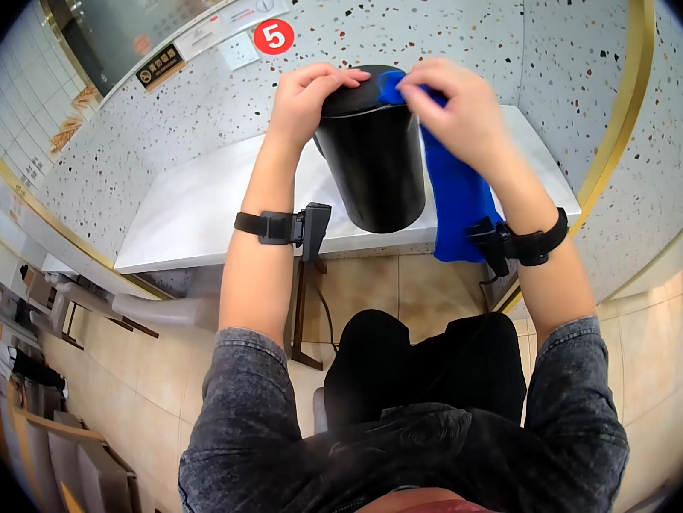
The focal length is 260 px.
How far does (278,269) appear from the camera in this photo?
0.292 metres

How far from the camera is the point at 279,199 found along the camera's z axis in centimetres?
27.6

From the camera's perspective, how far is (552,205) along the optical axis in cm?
19.7

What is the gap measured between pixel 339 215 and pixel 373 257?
88.2 centimetres

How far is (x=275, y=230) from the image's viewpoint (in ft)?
0.908

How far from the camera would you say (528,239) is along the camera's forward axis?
8.44 inches

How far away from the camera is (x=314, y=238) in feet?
1.024

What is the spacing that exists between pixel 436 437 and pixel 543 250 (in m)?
0.326

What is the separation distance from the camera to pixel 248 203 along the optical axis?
0.277m

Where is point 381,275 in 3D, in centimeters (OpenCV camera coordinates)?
(19.5, 9.4, 127.3)

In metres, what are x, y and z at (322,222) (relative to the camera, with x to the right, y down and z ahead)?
(-0.023, -0.040, 0.311)

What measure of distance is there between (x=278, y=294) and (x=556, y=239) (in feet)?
1.013

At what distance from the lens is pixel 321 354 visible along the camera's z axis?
4.033 ft

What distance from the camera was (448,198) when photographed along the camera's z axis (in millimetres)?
305

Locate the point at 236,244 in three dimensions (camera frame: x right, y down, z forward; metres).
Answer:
(-0.119, -0.014, 0.281)

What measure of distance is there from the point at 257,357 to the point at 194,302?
0.365 meters

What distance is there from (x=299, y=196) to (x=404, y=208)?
20.2 centimetres
